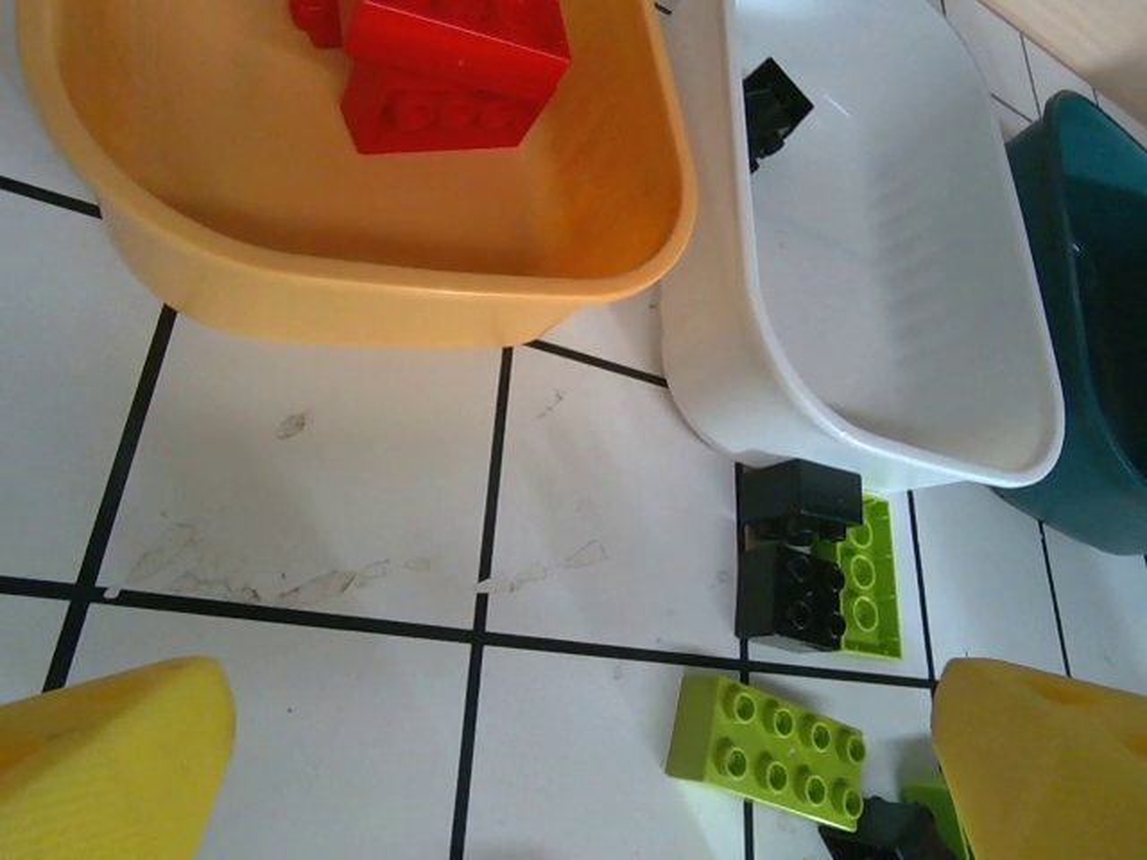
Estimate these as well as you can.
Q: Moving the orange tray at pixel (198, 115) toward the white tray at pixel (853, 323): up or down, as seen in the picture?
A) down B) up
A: A) down
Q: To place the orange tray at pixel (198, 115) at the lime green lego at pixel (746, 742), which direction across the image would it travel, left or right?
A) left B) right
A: B) right
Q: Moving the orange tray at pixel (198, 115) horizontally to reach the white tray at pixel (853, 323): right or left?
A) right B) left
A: A) right
